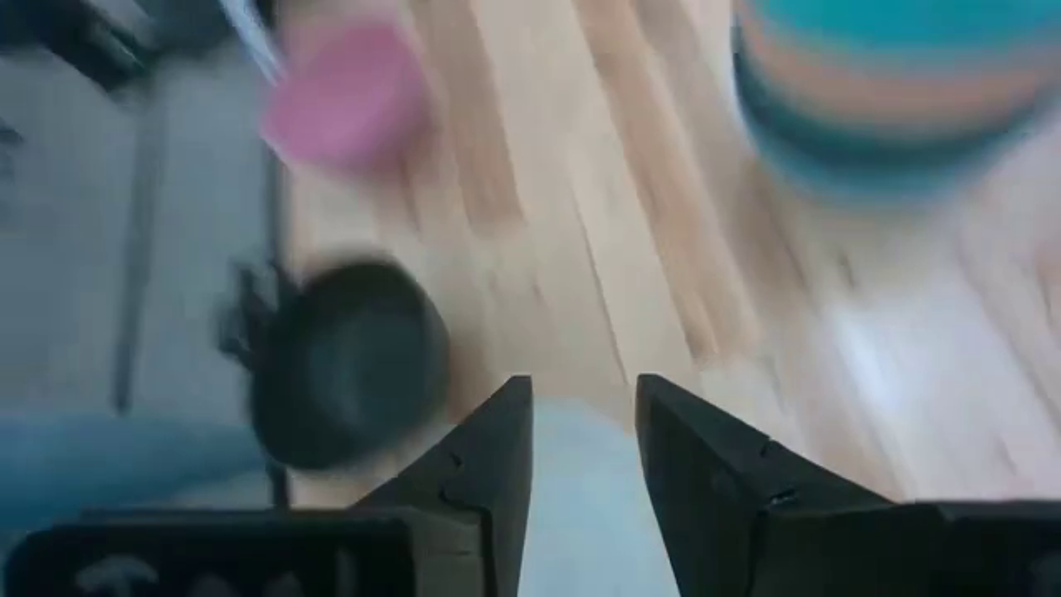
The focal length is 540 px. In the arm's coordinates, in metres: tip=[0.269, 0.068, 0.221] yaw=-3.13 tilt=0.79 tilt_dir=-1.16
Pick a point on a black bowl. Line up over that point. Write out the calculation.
Black bowl: pixel (352, 367)
Where the gripper would land: (694, 462)
Gap right in the picture ≈ -0.241 m
Gap up in the picture ≈ 0.073 m
Picture right, in the arm's axes = (cos(yaw), sin(yaw)) = (cos(-3.13), sin(-3.13)) = (-1.000, -0.012)
Picture up, in the arm's axes = (-sin(yaw), cos(yaw)) = (0.012, -1.000)
Move = gap right × picture right + gap up × picture up = -0.241 × (-1.000, -0.012) + 0.073 × (0.012, -1.000) = (0.242, -0.070) m
Target = tip + move = (0.269, 0.068) + (0.242, -0.070) = (0.511, -0.002) m
Length of the move = √(0.242² + (-0.070)²) = 0.252 m
Lined up already (within 0.02 m)? 0.252 ≥ 0.02, so no
